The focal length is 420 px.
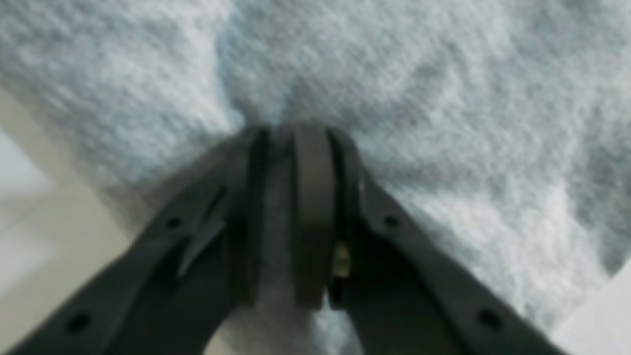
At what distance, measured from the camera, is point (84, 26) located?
102 millimetres

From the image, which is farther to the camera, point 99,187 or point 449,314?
point 99,187

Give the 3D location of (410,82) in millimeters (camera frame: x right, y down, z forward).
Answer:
(30, -30, 138)

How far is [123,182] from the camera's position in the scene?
0.108m

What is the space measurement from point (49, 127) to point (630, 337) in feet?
0.743

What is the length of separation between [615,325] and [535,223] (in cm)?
6.4

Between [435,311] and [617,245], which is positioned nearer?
[435,311]

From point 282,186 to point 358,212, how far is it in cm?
3.0

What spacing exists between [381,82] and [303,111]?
1.04 inches

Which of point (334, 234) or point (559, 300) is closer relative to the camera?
point (334, 234)

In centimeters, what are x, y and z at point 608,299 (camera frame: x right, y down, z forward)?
(11.8, 4.9, 17.6)

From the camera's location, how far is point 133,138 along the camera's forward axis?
10.7 centimetres

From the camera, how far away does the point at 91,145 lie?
0.346 ft

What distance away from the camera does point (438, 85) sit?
14.1 centimetres

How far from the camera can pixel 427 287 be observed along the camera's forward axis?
7.0cm

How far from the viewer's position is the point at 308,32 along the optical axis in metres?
0.127

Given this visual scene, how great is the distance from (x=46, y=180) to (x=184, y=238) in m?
0.060

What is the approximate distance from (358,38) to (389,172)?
4.2 cm

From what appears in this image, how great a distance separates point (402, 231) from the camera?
0.084 meters

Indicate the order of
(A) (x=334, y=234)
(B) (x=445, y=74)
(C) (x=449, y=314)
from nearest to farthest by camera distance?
(C) (x=449, y=314), (A) (x=334, y=234), (B) (x=445, y=74)

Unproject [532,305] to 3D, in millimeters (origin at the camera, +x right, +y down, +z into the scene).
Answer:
(77, 46, 155)

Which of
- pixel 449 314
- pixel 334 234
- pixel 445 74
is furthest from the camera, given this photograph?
pixel 445 74

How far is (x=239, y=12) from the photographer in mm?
125
